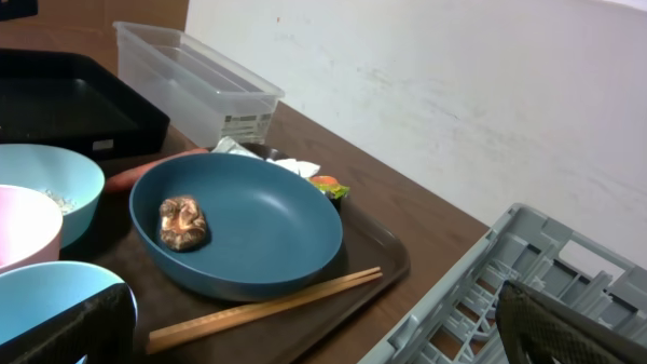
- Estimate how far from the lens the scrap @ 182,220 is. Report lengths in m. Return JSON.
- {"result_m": 0.331}
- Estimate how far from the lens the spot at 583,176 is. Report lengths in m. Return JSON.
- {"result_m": 0.503}
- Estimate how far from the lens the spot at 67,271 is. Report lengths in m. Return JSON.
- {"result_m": 0.182}
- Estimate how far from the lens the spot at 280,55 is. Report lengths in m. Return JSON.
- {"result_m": 0.797}
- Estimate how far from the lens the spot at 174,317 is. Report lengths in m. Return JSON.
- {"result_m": 0.267}
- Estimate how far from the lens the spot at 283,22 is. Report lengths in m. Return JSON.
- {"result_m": 0.773}
